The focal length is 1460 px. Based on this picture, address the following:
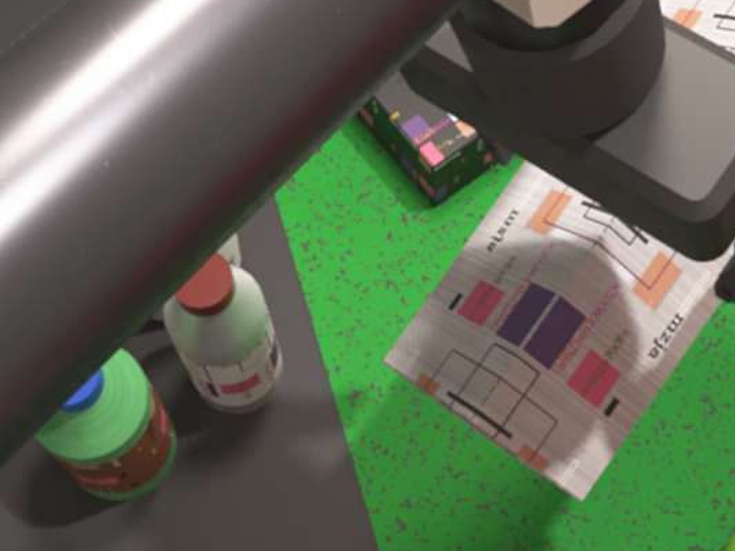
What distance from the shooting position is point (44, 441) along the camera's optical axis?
717 mm

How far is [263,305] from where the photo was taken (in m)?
0.73

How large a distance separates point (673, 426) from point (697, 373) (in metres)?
0.03

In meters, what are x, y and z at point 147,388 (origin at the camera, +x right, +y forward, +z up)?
(-0.110, 0.728, -0.057)

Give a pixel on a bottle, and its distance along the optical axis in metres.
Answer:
(113, 432), 0.712 metres

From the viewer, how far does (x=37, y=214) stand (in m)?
0.21

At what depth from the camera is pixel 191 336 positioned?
2.343ft

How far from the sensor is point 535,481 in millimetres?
791

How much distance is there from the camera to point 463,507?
787 millimetres

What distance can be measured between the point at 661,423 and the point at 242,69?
0.60 metres

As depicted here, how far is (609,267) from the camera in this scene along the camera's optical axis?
21.13 inches

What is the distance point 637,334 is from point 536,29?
22.3cm

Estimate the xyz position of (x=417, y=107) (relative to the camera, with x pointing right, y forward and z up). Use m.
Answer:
(0.028, 0.816, 0.094)

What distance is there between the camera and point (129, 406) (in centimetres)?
71.6

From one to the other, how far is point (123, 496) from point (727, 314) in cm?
35.0
